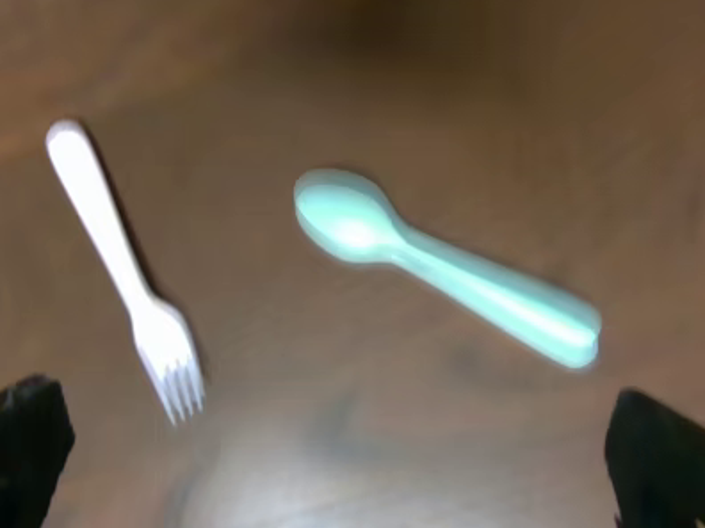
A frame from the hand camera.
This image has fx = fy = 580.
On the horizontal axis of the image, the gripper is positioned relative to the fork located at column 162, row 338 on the right.
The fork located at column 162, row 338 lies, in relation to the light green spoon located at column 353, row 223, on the left side of it in the image.
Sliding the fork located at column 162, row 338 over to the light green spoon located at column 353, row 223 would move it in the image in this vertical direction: up.
